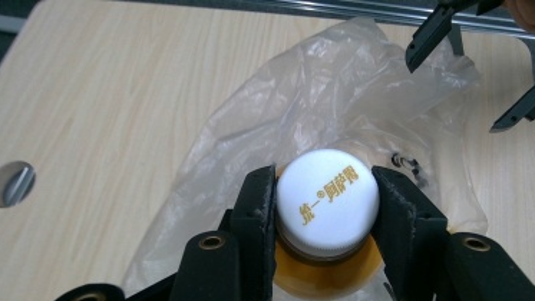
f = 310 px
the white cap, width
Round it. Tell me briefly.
0.03 m
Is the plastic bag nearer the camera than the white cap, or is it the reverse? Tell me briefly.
The white cap, by the look of it.
